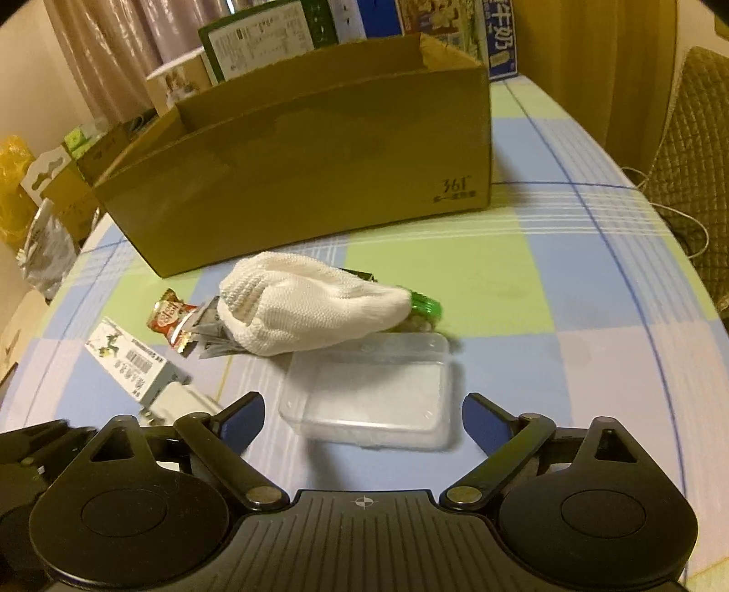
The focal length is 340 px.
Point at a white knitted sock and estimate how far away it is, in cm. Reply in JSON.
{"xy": [279, 303], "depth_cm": 15.5}
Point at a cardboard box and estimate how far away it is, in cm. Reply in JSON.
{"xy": [373, 132], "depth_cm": 21.6}
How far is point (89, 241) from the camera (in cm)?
44.6
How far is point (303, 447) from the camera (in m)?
0.19
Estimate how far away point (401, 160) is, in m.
0.24
